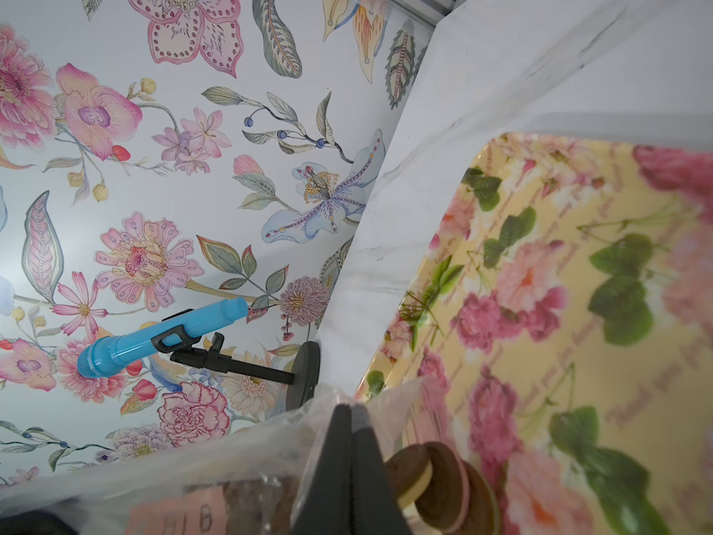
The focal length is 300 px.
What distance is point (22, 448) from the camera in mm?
530

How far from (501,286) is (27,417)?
0.773 m

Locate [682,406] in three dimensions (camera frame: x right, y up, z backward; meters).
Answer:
(0.087, -0.035, -0.083)

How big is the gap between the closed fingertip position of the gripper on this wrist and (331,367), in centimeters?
28.5

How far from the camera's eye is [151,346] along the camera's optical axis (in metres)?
0.376

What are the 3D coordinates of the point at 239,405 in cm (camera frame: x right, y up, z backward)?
(-22.9, -25.1, -58.8)

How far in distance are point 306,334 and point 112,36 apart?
1.568ft

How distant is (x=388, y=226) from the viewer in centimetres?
31.9

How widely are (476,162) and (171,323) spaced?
0.379m

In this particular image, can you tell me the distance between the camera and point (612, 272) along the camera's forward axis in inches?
4.21

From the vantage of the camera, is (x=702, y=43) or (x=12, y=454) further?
(x=12, y=454)

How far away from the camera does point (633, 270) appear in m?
0.101

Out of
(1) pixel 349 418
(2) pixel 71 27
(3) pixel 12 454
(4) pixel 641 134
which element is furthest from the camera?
(3) pixel 12 454

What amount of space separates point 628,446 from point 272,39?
481mm

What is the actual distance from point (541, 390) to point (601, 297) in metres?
0.039

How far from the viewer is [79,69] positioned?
35.7cm

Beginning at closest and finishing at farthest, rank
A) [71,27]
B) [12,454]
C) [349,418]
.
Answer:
[349,418] < [71,27] < [12,454]

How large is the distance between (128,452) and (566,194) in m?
0.782

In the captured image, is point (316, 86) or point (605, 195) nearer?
point (605, 195)

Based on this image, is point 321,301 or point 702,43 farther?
point 321,301

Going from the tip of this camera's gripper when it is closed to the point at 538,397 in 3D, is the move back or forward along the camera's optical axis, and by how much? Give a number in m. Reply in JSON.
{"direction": "forward", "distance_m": 0.023}

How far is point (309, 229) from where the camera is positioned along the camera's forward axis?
486 millimetres

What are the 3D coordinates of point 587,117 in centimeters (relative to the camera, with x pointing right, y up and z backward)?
(10.4, 6.3, -13.4)

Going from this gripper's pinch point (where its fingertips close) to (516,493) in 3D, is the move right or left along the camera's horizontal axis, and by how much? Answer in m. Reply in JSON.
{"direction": "right", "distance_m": 0.062}

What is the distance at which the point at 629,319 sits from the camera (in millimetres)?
99

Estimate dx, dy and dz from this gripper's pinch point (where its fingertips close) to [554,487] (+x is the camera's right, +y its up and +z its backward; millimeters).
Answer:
(69, -23, -10)

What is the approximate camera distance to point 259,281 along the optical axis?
1.650 ft
